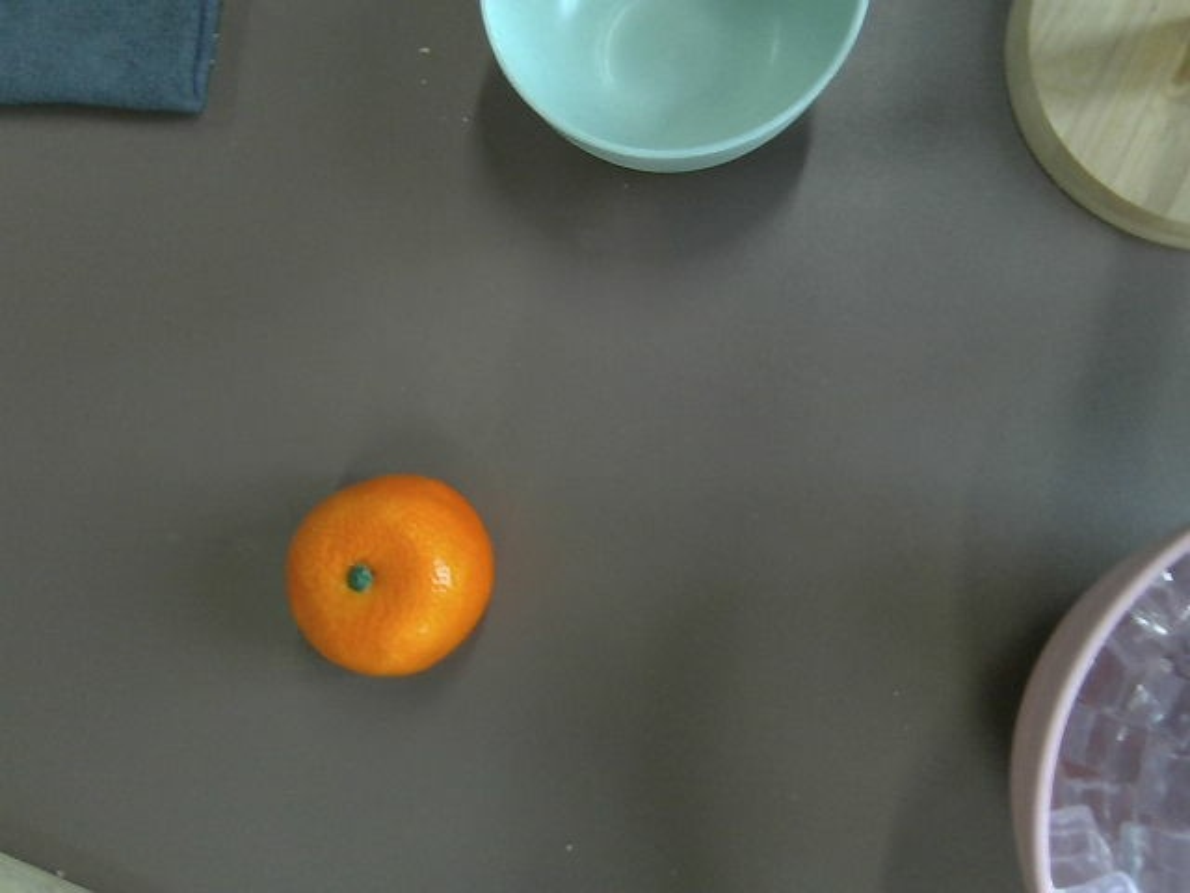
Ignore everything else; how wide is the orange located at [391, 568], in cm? Around 7.1cm, I'd say.
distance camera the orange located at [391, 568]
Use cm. Its depth is about 28.9cm.
